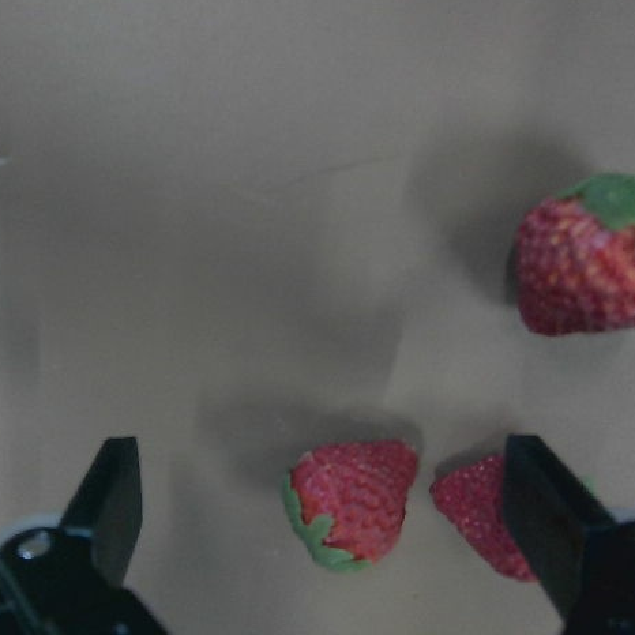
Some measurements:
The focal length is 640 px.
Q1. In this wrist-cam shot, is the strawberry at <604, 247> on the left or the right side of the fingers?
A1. right

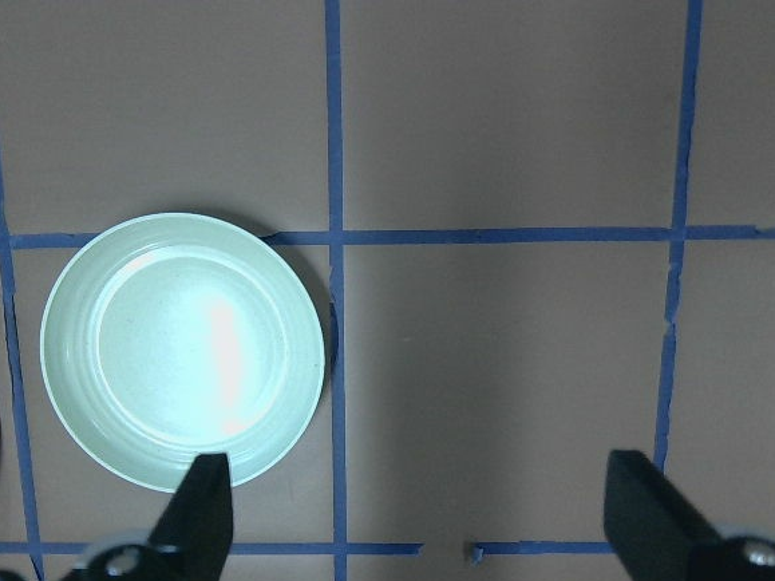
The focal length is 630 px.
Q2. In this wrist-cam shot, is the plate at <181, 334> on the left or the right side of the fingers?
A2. left

